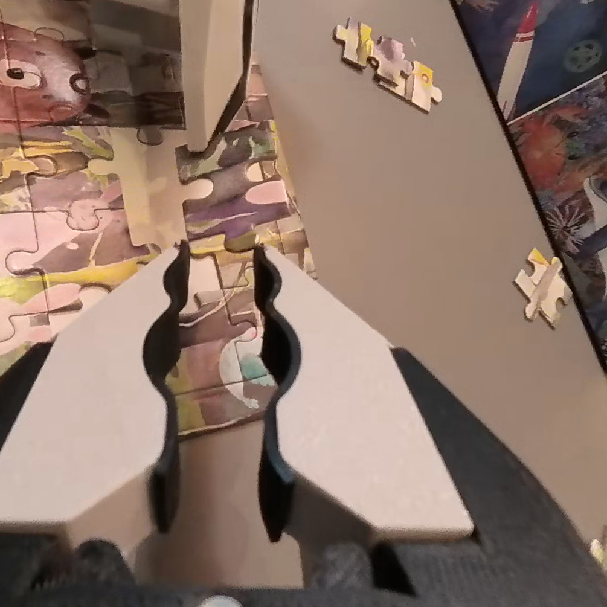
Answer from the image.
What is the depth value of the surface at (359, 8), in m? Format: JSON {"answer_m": 0.272}
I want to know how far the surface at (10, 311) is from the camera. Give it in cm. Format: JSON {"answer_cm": 13.7}
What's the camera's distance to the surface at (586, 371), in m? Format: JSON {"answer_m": 0.284}
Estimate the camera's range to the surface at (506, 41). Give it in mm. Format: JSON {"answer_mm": 305}
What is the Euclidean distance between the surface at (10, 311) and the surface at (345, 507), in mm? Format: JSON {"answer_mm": 121}
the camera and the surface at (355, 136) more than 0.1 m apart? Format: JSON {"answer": true}
